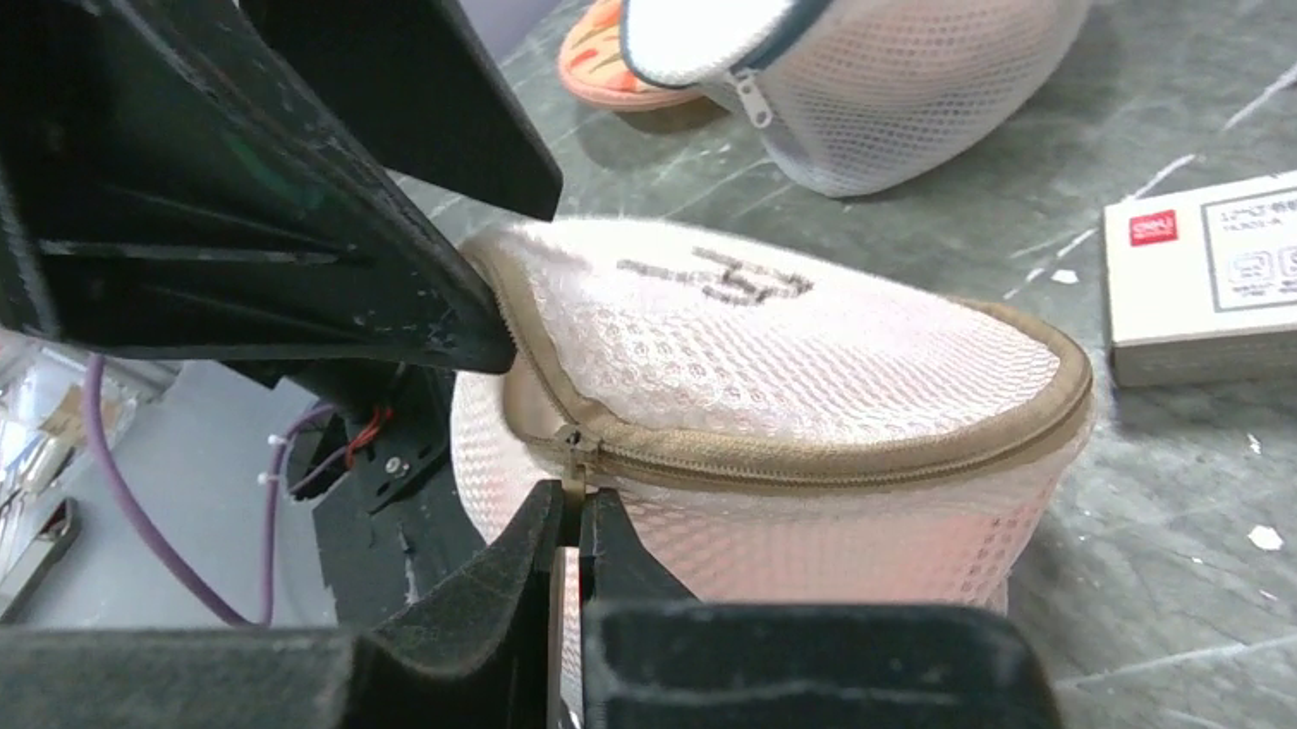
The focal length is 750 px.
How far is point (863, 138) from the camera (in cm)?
32.4
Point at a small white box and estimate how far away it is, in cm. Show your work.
Position in the image: (1215, 250)
Endpoints: (1211, 188), (1224, 379)
Size in the image = √((1224 - 1211)² + (379 - 188)²) = 191 px
Actual size ≈ 6.0 cm
Distance from the camera = focal length · actual size / size in the image = 750 · 6.0 / 191 = 23.6 cm
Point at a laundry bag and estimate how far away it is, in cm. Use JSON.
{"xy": [830, 420], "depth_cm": 14.1}
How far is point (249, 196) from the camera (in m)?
0.121
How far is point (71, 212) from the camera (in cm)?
11.6
